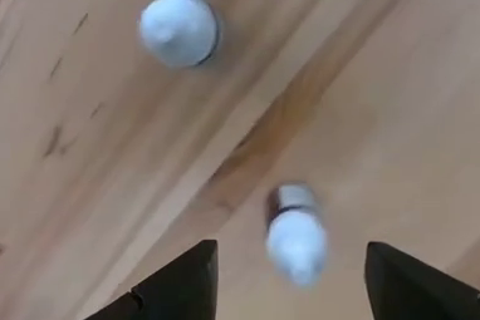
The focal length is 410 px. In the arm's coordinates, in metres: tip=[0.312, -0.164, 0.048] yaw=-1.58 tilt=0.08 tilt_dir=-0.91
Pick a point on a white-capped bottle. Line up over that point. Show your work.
White-capped bottle: at (295, 236)
Spot straight below the gripper: (296, 254)
Error right in the image ≈ 0.000 m
Error up in the image ≈ 0.003 m
Image right, in the arm's axes = (cos(yaw), sin(yaw)) = (cos(-1.58), sin(-1.58)) = (-0.009, -1.000)
Image up, in the arm's axes = (-sin(yaw), cos(yaw)) = (1.000, -0.009)
Move = error right × image right + error up × image up = 0.000 × (-0.009, -1.000) + 0.003 × (1.000, -0.009) = (0.003, 0.000) m
Goal = tip + move = (0.312, -0.164) + (0.003, 0.000) = (0.315, -0.164) m
Distance to move = √(0.003² + 0.000²) = 0.003 m
Already lined up (within 0.02 m)? 0.003 < 0.02, so yes
